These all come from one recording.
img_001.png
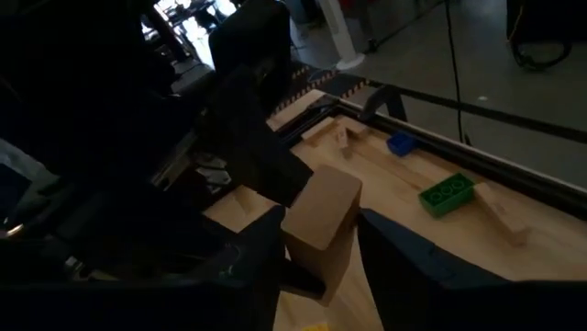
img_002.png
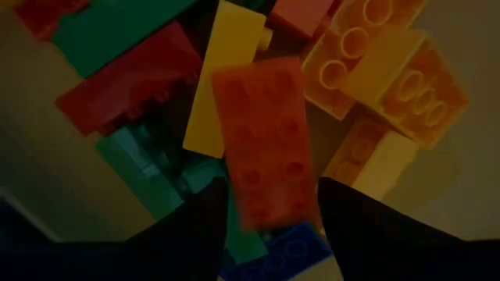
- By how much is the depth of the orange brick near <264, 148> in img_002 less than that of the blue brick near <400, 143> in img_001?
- 39.1 cm.
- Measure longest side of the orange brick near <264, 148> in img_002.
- 6.5 cm.
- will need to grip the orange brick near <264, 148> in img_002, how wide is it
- 3.2 cm.
